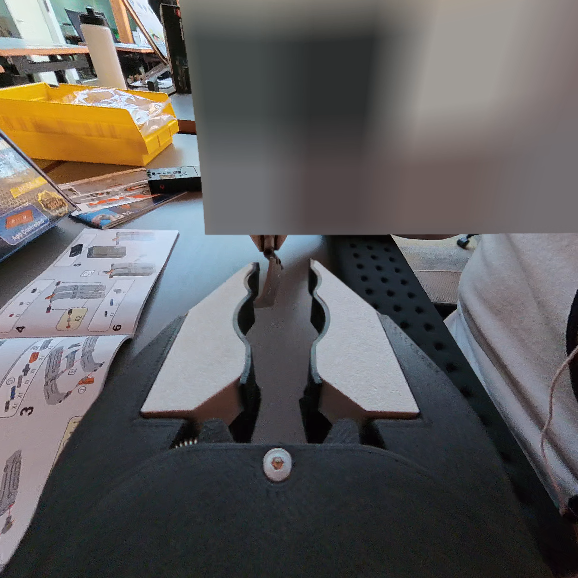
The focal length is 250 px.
i need the depth for the surface at x=121, y=56
A: 345.8 cm
B: 721.9 cm
A
The surface at x=56, y=20 is how far from the surface at x=121, y=56?
A: 1217.3 cm
B: 593.7 cm
C: 289.5 cm
C
Please determine how far apart the surface at x=36, y=205 and the surface at x=106, y=397 are.
A: 35.4 cm
B: 65.5 cm
A
What depth would a depth sensor at the camera report for the surface at x=106, y=397?
A: 9.4 cm
B: 4.7 cm
C: 3.3 cm
D: 6.6 cm
D
Along the viewing direction, how far away is the surface at x=311, y=403?
A: 11.4 cm
B: 6.3 cm
C: 20.4 cm
C
